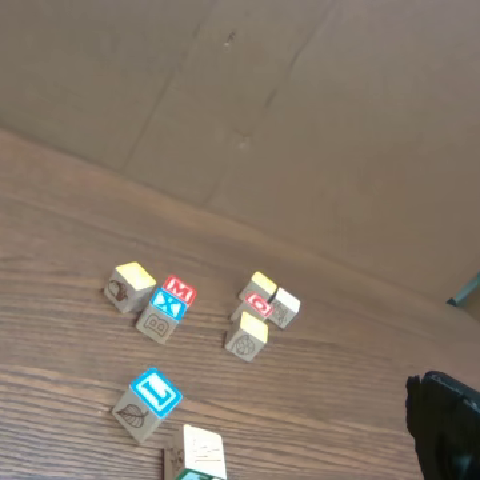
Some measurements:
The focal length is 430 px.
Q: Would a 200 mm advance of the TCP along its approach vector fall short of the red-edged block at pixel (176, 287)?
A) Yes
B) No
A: A
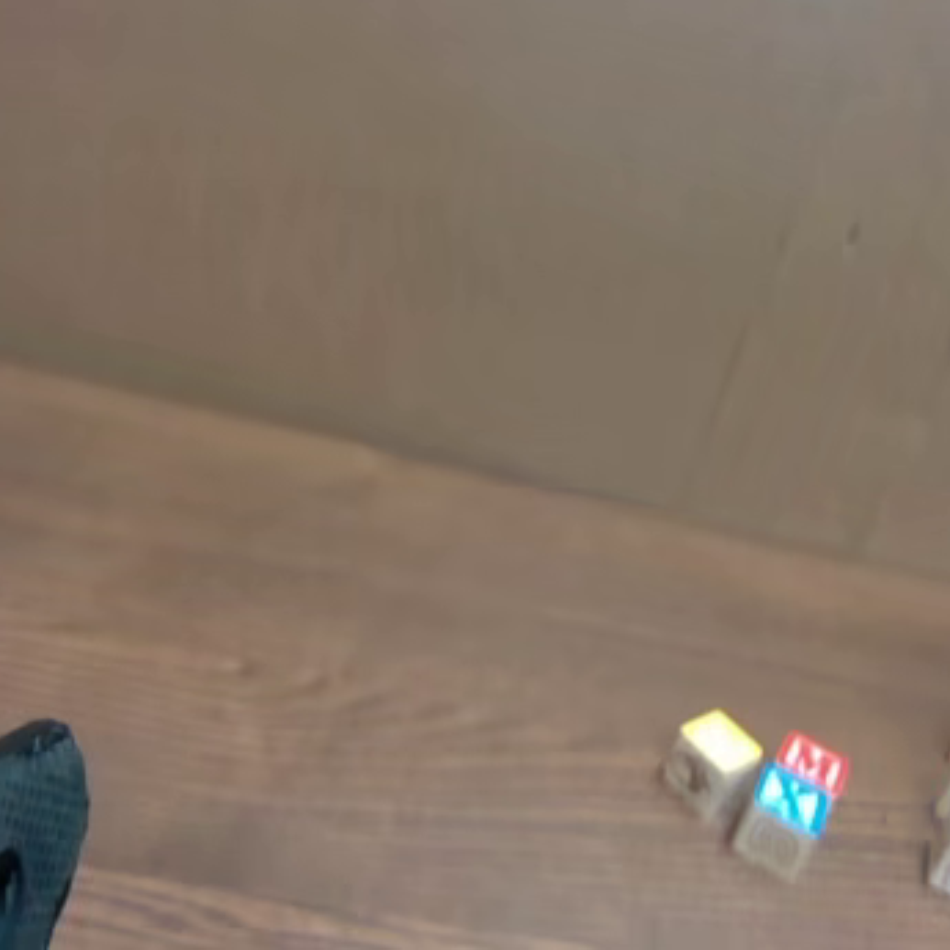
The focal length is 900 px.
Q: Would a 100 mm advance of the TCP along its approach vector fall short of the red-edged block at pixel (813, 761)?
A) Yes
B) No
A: A
